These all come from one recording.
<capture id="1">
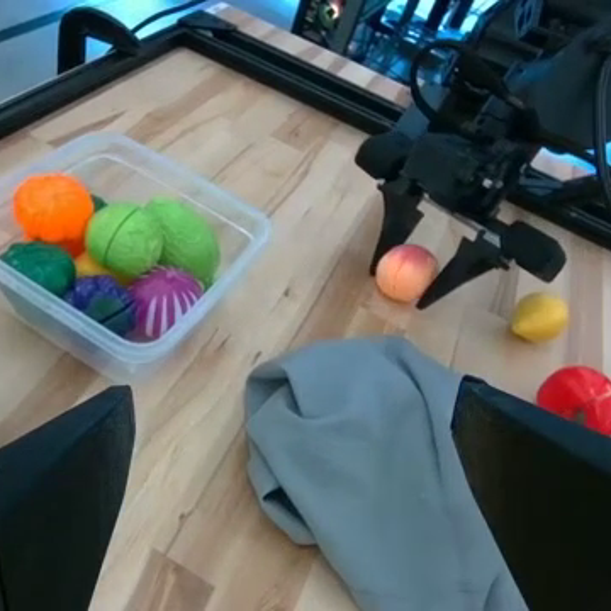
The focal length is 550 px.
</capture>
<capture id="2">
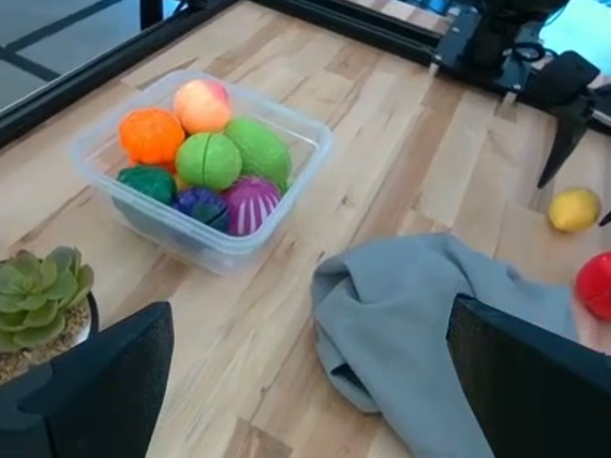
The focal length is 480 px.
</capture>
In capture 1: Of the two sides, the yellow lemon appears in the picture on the right.
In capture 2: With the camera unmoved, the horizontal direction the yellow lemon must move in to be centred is left.
